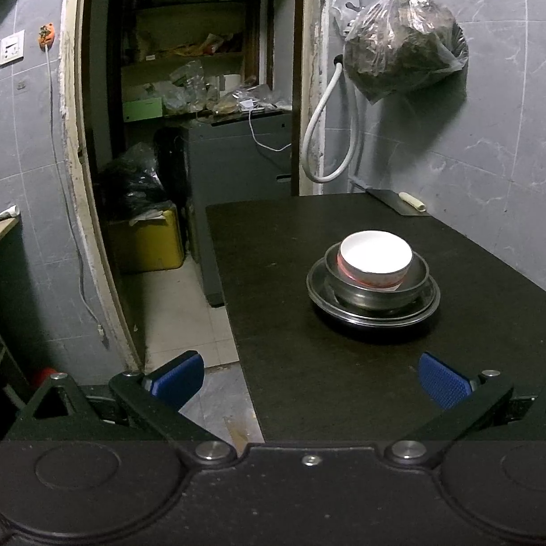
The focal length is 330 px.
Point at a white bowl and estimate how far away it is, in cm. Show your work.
Location: (375, 258)
Edge pixels: (341, 243), (406, 271)
Span in the image = sqrt((406 - 341)^2 + (271 - 243)^2) = 71 px
Real span: about 7.8 cm
Distance = focal length * real span / span in the image = 330 * 7.8 / 71 = 36.3 cm
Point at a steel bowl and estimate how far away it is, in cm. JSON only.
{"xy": [368, 299], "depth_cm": 34.2}
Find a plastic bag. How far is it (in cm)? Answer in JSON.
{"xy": [402, 43], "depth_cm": 48.3}
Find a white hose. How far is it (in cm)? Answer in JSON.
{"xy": [335, 174], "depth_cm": 94.9}
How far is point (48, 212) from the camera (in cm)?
74.0
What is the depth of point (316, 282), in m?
0.39
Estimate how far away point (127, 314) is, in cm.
113.1
